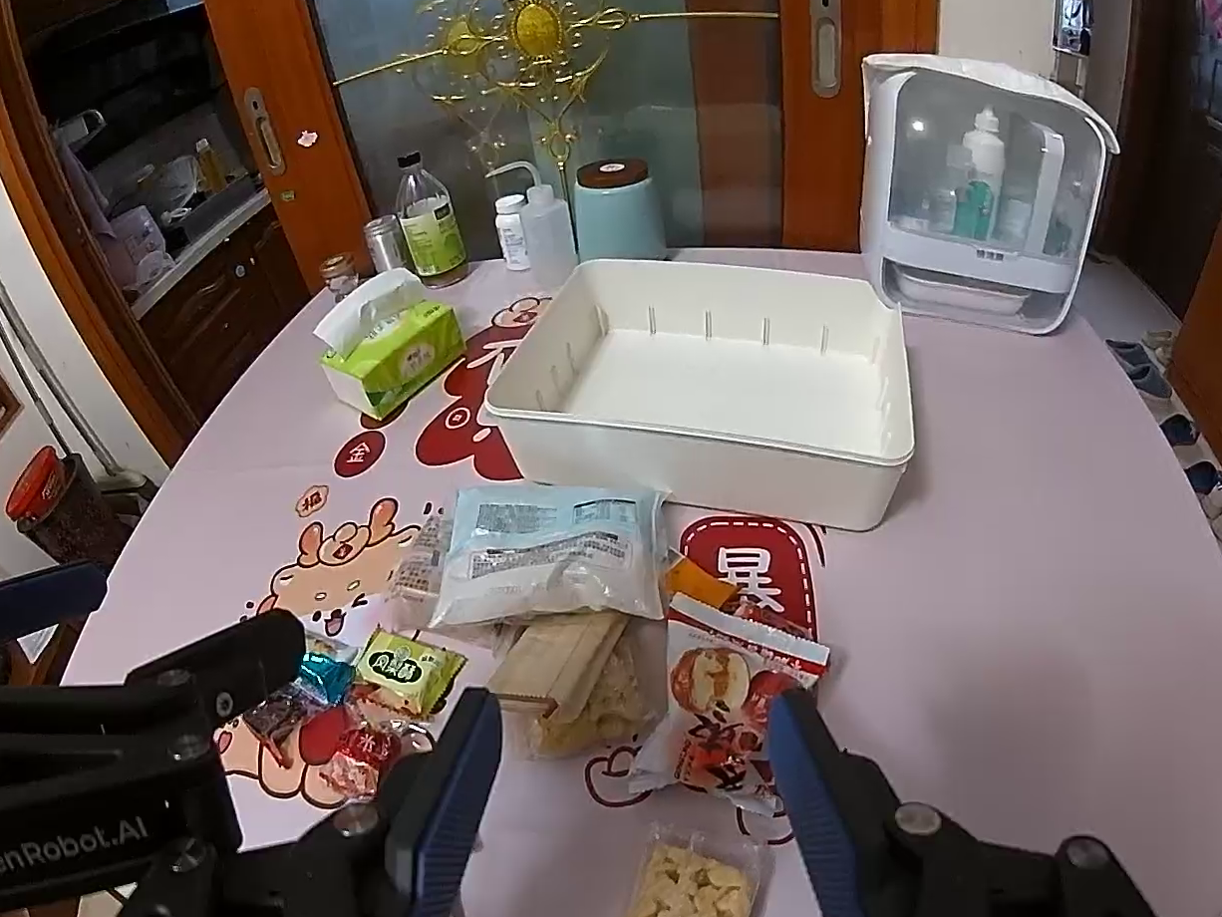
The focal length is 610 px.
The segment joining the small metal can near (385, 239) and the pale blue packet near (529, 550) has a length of 0.598 m.
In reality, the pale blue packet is 0.145 m wide.
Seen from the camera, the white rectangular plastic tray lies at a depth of 0.559 m.
